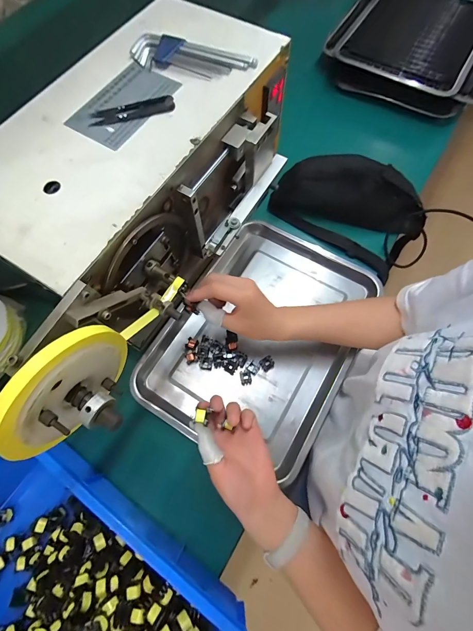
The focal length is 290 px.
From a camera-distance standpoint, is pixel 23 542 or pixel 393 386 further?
pixel 23 542

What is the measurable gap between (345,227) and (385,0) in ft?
2.156

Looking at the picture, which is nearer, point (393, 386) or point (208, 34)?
point (393, 386)

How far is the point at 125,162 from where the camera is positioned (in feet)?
1.050

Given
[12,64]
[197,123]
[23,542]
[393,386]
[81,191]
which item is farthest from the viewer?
[12,64]

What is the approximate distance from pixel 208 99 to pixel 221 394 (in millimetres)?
406

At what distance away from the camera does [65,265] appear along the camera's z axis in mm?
276

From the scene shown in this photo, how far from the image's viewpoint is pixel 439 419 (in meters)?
0.225

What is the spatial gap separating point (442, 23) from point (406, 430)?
105.4cm

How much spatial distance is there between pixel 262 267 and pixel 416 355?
0.324 meters

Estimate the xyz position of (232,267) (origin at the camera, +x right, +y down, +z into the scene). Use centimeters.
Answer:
(-0.8, -9.6, 58.1)

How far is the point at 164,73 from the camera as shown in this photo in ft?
1.184

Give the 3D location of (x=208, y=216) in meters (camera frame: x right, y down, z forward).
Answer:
(-0.042, -0.146, 0.429)

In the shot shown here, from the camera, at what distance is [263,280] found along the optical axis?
53.5cm

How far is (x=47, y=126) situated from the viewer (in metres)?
0.336

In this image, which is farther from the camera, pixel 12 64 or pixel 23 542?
pixel 12 64

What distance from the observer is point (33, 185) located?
0.999 feet

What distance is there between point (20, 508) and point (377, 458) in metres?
0.486

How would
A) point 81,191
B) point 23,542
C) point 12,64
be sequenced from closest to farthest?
point 81,191 → point 23,542 → point 12,64

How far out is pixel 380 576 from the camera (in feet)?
0.694

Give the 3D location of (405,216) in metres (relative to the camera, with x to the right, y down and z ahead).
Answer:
(0.315, -0.184, 0.539)

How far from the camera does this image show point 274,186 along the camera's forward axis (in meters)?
0.425

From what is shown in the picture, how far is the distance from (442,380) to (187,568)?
1.169ft
